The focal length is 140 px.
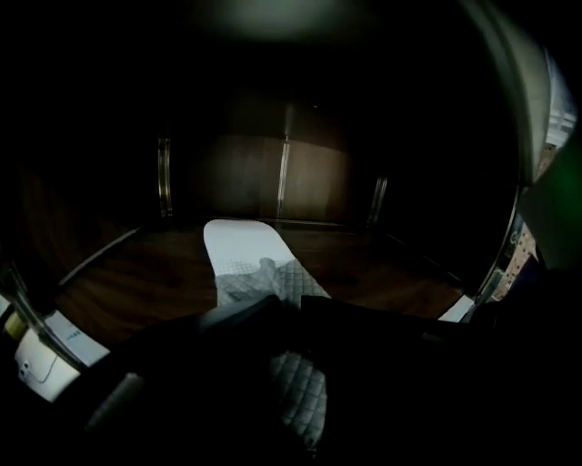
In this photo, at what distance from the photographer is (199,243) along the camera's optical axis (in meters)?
0.230

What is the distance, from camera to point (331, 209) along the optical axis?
1.406 ft

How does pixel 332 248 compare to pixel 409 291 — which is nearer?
pixel 409 291

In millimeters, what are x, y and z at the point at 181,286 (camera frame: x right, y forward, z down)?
(-128, 129, 64)

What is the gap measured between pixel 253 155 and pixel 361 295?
14.83 inches

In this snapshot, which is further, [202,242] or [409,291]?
[202,242]

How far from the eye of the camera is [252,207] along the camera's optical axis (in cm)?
37.4

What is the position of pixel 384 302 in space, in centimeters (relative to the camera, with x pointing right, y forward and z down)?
(11.8, 14.2, 9.0)

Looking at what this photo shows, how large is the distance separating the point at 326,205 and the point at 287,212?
0.416 ft

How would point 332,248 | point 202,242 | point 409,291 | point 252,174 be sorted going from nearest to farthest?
1. point 409,291
2. point 202,242
3. point 332,248
4. point 252,174

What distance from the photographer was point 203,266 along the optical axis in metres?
0.172

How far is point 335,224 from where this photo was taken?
0.438m

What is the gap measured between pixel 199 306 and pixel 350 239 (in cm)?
34.9

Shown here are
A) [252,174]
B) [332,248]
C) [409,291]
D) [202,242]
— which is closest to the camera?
[409,291]

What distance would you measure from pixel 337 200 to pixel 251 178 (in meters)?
0.270

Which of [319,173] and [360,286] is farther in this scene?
[319,173]

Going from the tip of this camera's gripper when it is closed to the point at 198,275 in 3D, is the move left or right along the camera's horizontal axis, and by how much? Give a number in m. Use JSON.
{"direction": "left", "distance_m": 0.127}

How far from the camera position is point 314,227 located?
1.323ft

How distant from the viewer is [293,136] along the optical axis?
312 mm

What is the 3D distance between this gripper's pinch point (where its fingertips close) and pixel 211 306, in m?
0.090

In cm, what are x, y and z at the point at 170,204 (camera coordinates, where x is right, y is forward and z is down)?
(-35.0, 32.0, -8.0)

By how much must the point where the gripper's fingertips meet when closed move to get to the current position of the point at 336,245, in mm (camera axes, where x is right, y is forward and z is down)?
(96, 191, -23)

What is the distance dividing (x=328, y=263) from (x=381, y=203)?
14.58 inches

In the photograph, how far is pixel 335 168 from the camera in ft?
1.251

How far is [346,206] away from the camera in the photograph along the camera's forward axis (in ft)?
1.431

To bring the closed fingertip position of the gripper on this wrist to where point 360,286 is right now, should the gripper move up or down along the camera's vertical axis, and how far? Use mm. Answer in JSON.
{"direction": "down", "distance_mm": 23}

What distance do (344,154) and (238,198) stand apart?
336 millimetres
